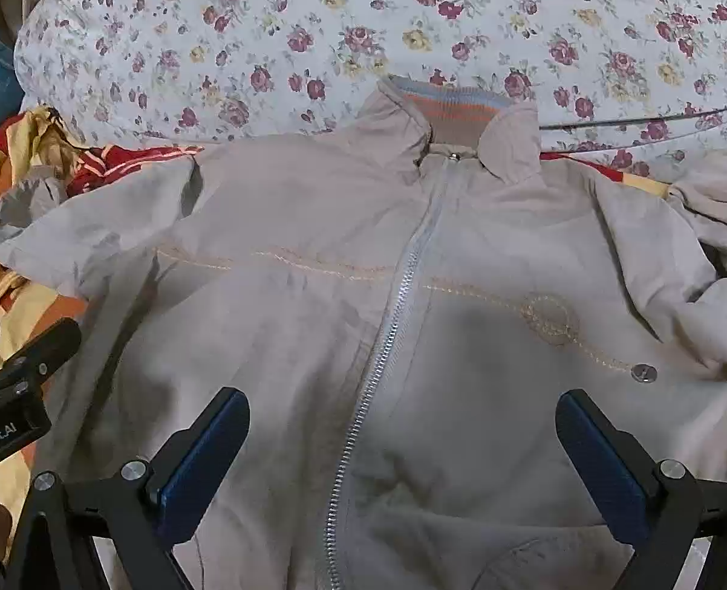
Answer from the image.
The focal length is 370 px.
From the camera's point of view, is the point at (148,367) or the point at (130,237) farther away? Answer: The point at (130,237).
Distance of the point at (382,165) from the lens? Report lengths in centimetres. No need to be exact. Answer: 29 cm.
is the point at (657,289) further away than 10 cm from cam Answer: Yes.
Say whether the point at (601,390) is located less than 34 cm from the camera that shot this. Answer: Yes.
